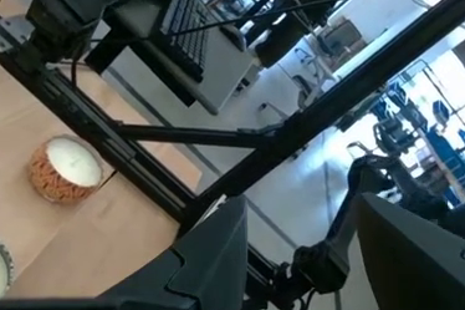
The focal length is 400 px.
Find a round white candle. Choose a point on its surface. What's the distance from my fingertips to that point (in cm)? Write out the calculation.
Where the fingertips would meet: pixel (299, 208), depth: about 11.0 cm
Round white candle: pixel (75, 163), depth: about 37.0 cm
Ahead = object depth - fingertip depth = 37.0 - 11.0 = 26.0 cm
Right of the fingertips: about -18.2 cm
Down from the fingertips: about 0.4 cm
Distance = sqrt(ahead^2 + right^2 + down^2) = sqrt(26.0^2 + (-18.2)^2 + 0.4^2) = 31.7 cm
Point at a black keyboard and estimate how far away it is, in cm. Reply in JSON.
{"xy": [182, 47], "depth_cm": 93.7}
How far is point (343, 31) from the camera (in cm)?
435.2
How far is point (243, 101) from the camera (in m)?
3.621
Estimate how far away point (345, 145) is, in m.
4.804
